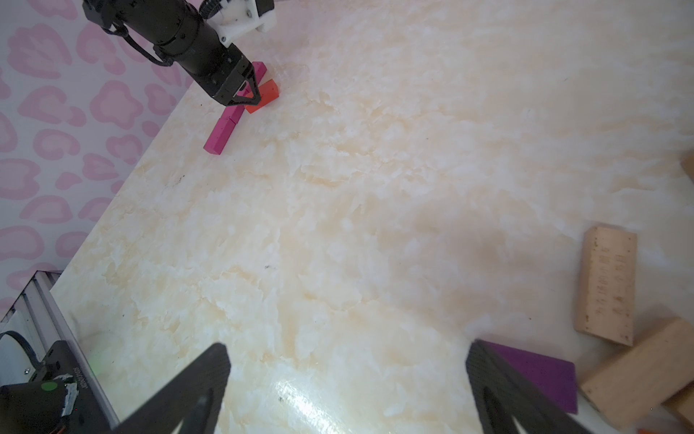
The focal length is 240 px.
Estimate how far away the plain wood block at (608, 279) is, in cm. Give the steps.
Physical size ≈ 7.6 cm
Edges: (602, 337), (614, 228)
Apparent size = √((614 - 602)² + (337 - 228)²) = 110 px
Depth = focal length · physical size / apparent size = 240 · 7.6 / 110 = 16.6 cm
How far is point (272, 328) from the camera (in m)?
0.270
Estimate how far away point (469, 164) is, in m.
0.256
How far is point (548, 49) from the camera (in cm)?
27.1
